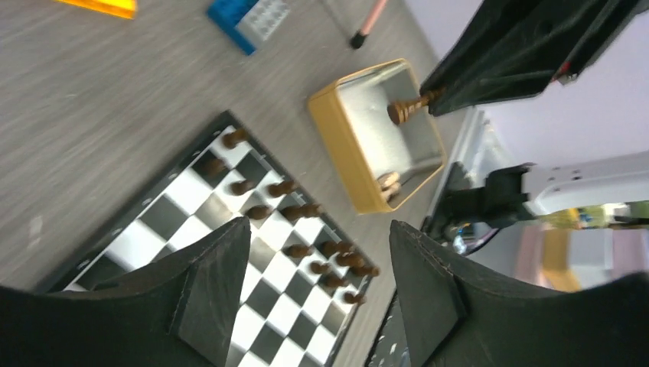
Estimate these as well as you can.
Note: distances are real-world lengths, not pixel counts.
How far off is the point at [272, 240] from the point at [272, 220]? No need to be exact.
=> approx. 0.02 meters
Report the depth value at the point at [630, 141]. No need to be exact.
=> approx. 0.68 meters
For this photo, is the point at [331, 290] or the point at [66, 166] closer to the camera?
=> the point at [66, 166]
How much further from the camera does the point at [588, 104] appear to be than the point at [272, 220]? No need to be exact.
=> approx. 0.31 meters
Which is farther from the spot the photo was taken from, the point at [272, 240] or the point at [585, 232]?
=> the point at [585, 232]
Q: distance between the point at [588, 104] and the point at [66, 166]? No need to be exact.
=> approx. 0.87 meters
The point at [585, 232] to the point at [630, 141], how far? No need to be exact.
=> approx. 0.21 meters
